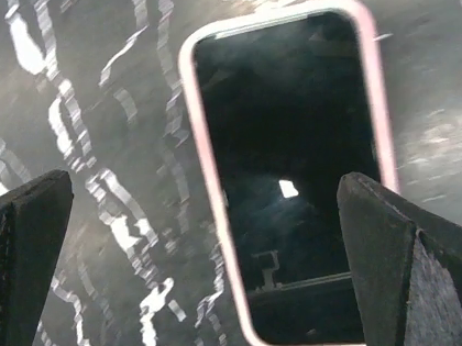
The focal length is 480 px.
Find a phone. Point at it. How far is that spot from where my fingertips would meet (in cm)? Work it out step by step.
Where the fingertips would meet: at (202, 183), depth ≈ 14.9 cm
Phone: at (279, 67), depth ≈ 18.9 cm
Ahead = object depth - fingertip depth = 18.9 - 14.9 = 4.0 cm
Right of the fingertips ≈ 2.9 cm
Down from the fingertips ≈ -4.1 cm
Total distance = √(ahead² + right² + down²) = √(4.0² + 2.9² + (-4.1)²) = 6.4 cm
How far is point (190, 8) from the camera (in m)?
0.203
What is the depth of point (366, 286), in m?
0.121
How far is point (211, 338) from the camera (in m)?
0.240
